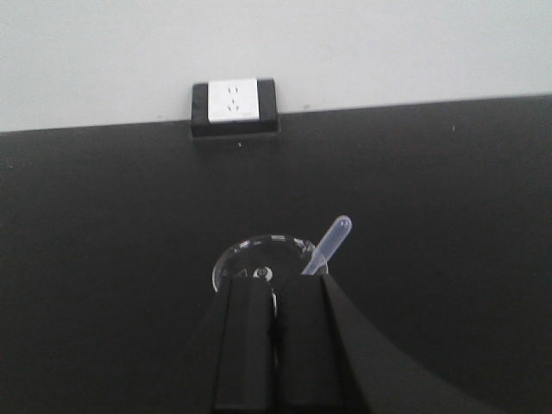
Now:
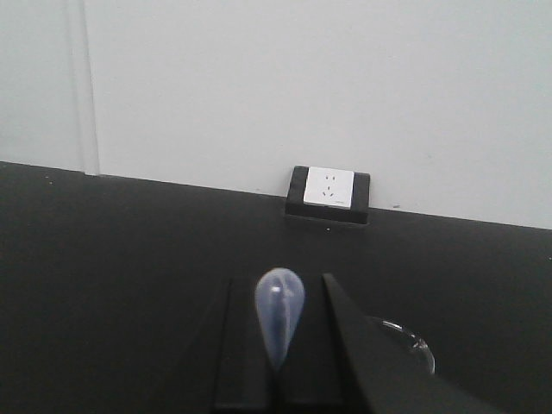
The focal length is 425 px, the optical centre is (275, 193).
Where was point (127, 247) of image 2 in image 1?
[18, 211]
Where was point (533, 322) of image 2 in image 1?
[440, 195]
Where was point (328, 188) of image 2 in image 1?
[232, 101]
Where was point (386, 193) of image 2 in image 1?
[294, 95]
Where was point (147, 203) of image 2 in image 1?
[35, 156]
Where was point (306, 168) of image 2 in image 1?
[205, 84]
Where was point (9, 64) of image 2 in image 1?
out of view
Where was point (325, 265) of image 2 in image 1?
[239, 183]
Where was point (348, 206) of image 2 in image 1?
[257, 116]
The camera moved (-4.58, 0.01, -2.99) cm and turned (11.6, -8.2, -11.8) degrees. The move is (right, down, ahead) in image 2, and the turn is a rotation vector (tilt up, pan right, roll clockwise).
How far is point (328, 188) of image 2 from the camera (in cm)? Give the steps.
Same point in image 1: (232, 101)
Lens distortion: small
Corrected for the turn = (232, 101) rotated by (-11.6, 8.2, 11.8) degrees = (304, 188)
Shift in x = 304 - 328 = -24 px
Pixels from centre = 304 - 275 = 29 px
Depth = (focal length · move right - pixels from centre · move ahead) / shift = (425 · (-4.58) - 29 · (-2.99)) / (-24) = (-1946.5 - (-86.71)) / (-24) = -1859.79 / (-24) = 77.5 cm
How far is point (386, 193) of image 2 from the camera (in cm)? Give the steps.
Same point in image 1: (294, 95)
Lens distortion: small
Corrected for the turn = (294, 95) rotated by (-11.6, 8.2, 11.8) degrees = (365, 193)
Shift in x = 365 - 386 = -21 px
Pixels from centre = 365 - 275 = 90 px
Depth = (focal length · move right - pixels from centre · move ahead) / shift = (425 · (-4.58) - 90 · (-2.99)) / (-21) = (-1946.5 - (-269.1)) / (-21) = -1677.4 / (-21) = 79.9 cm
